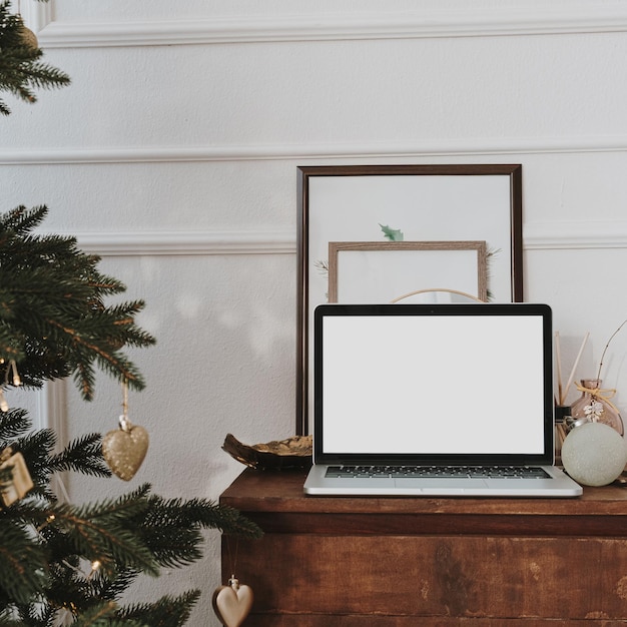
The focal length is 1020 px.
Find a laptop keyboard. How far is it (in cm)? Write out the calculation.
Pixel: (437, 472)
Edges: (327, 472), (549, 476)
Size in pixels = √((549 - 327)² + (476 - 472)²) = 222 px
Physical size ≈ 27.8 cm
Depth = focal length × physical size / size in pixels = 1020 × 27.8 / 222 = 127.7 cm
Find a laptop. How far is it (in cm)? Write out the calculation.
Pixel: (434, 401)
Edges: (314, 393), (552, 409)
Size in pixels = √((552 - 314)² + (409 - 393)²) = 239 px
Physical size ≈ 30.7 cm
Depth = focal length × physical size / size in pixels = 1020 × 30.7 / 239 = 131.0 cm
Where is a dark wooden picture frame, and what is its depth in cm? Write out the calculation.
Pixel: (416, 210)
Edges: (297, 266), (520, 182)
Size in pixels = √((520 - 297)² + (266 - 182)²) = 238 px
Physical size ≈ 35.5 cm
Depth = focal length × physical size / size in pixels = 1020 × 35.5 / 238 = 152.1 cm
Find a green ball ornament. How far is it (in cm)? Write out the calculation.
Pixel: (594, 454)
Edges: (562, 448), (626, 460)
Size in pixels = √((626 - 562)² + (460 - 448)²) = 65 px
Physical size ≈ 7.9 cm
Depth = focal length × physical size / size in pixels = 1020 × 7.9 / 65 = 124.0 cm
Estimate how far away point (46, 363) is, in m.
1.172
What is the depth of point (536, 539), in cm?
117.4
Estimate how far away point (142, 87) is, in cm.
155.7
